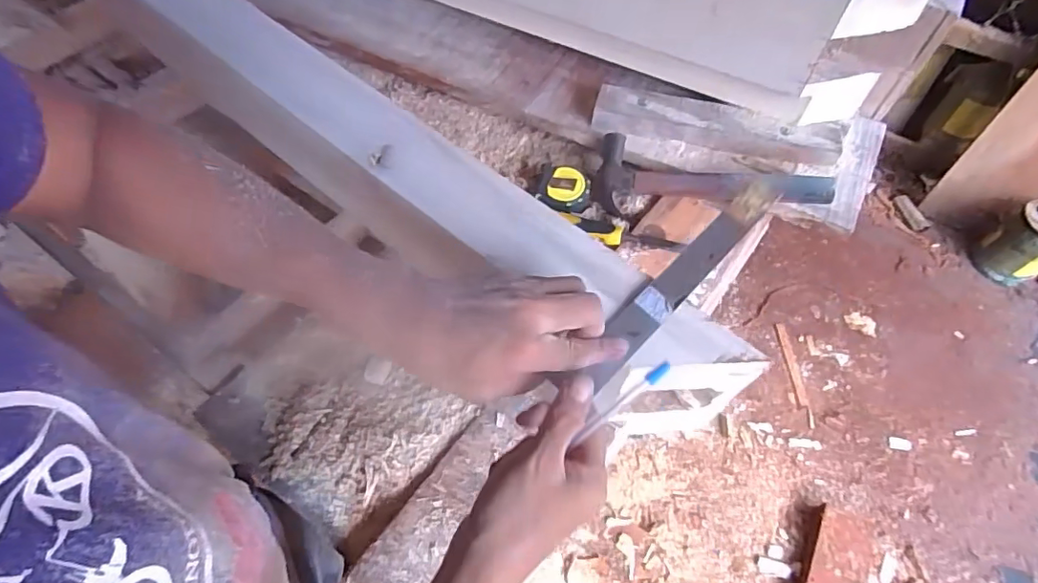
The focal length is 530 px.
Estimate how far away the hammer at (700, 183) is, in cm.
66.0
